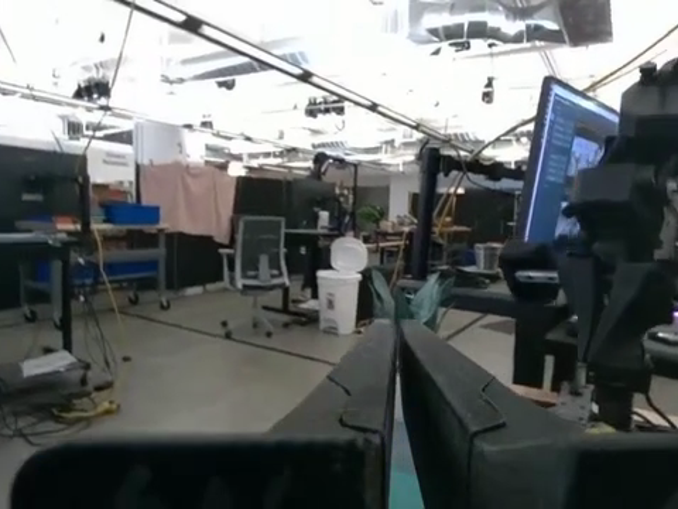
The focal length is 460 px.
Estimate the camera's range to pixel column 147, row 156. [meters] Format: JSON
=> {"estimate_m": 5.763}
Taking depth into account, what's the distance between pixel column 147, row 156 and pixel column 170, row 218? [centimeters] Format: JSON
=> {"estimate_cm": 81.9}
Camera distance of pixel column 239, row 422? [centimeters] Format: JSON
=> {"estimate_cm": 261.8}
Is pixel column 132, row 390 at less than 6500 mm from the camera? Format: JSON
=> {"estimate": true}
